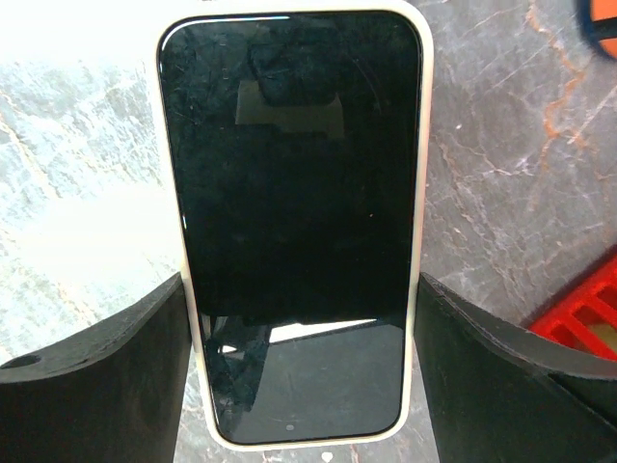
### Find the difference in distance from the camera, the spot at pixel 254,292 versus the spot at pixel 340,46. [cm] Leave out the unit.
2.5

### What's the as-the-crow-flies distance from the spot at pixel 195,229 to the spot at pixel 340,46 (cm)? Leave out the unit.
6.4

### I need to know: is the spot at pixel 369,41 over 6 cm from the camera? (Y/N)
Y

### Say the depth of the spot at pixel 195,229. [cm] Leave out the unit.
12.1

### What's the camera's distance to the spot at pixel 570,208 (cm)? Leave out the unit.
20.8

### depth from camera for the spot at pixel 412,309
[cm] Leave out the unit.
13.6

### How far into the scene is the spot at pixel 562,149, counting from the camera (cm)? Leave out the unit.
19.7

